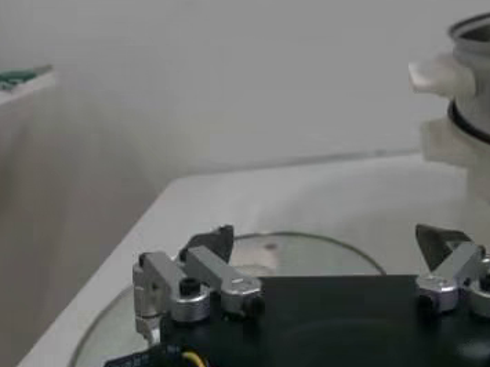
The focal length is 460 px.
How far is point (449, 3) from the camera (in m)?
0.636
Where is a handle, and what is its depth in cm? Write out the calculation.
Pixel: (441, 76)
Opposite edges: (410, 76), (474, 76)
Span in the image = 474 − 410 = 64 px
True span ≈ 4.7 cm
Distance from the camera = focal length × true span / span in the image = 460 × 4.7 / 64 = 33.8 cm
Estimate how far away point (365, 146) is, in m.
0.715
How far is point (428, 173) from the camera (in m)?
0.635
